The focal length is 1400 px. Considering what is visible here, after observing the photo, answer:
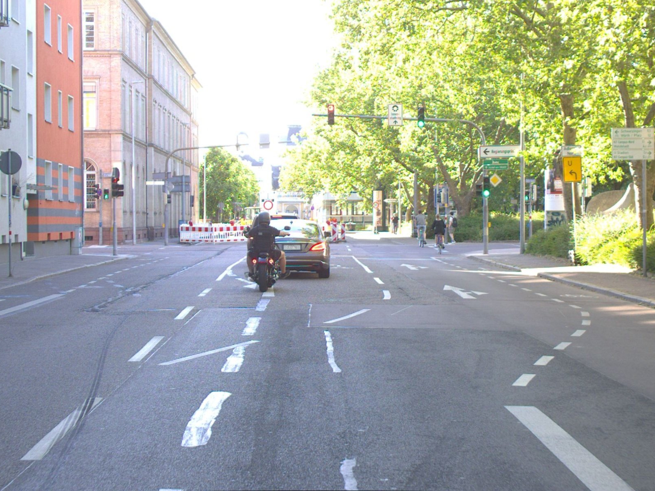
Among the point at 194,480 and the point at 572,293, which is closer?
the point at 194,480

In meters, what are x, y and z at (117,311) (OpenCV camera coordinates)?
(-3.49, 1.08, 23.24)

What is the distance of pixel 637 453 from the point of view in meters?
9.18

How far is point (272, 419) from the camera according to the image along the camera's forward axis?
1067 centimetres

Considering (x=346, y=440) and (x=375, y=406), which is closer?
(x=346, y=440)

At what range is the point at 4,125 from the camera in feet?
124

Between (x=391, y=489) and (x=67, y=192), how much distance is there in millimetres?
44160

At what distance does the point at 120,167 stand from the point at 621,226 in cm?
3962

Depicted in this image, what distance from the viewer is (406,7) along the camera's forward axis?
140 ft

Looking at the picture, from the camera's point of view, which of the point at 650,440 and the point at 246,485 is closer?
the point at 246,485

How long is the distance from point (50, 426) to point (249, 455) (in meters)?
1.98

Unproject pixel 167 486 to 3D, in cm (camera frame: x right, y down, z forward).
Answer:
(-92, 137, 804)

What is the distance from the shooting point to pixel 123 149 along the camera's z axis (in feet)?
243

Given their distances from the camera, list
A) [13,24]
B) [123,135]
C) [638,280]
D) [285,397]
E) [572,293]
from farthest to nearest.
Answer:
[123,135] → [13,24] → [638,280] → [572,293] → [285,397]

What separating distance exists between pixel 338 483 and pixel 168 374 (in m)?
5.66

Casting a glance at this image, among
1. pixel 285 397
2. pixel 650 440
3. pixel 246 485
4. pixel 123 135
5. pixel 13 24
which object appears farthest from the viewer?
pixel 123 135

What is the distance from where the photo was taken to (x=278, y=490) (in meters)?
7.90

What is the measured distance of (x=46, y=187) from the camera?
4643cm

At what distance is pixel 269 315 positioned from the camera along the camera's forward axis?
21.3 meters

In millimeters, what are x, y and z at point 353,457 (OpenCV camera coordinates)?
(168, 1343, 8966)

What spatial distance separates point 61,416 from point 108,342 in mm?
6371

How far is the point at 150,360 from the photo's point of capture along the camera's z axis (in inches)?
584

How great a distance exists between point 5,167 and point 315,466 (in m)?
33.9
